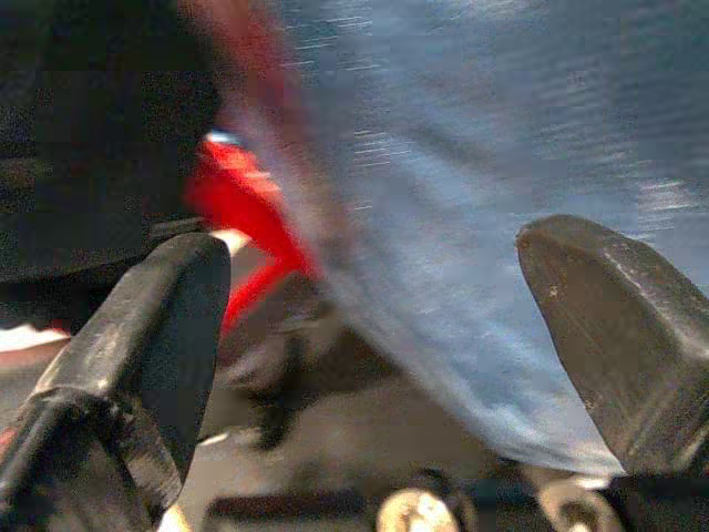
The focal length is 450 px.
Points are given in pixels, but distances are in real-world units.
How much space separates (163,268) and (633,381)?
0.074 m

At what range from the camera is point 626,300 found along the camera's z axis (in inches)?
2.70

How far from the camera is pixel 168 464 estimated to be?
0.212 ft

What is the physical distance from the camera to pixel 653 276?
0.218 ft

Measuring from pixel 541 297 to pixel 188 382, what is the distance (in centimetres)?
6.8

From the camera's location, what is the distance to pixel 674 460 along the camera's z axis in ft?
0.198

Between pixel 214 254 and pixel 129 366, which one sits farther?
pixel 214 254

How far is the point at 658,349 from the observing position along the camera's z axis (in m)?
0.062

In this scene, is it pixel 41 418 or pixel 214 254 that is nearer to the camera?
pixel 41 418

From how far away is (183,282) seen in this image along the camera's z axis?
2.81 inches

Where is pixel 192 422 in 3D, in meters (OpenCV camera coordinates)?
(-0.026, 0.026, 0.071)

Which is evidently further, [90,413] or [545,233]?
[545,233]

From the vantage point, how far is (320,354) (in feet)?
2.612

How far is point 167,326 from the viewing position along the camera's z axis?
0.213 ft

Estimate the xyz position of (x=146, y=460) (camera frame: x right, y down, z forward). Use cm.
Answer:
(-2.9, 2.8, 6.2)

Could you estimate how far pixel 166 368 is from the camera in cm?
6.4

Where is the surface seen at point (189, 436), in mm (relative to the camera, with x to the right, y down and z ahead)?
(-26, 28, 70)

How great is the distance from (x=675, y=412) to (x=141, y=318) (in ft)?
0.243
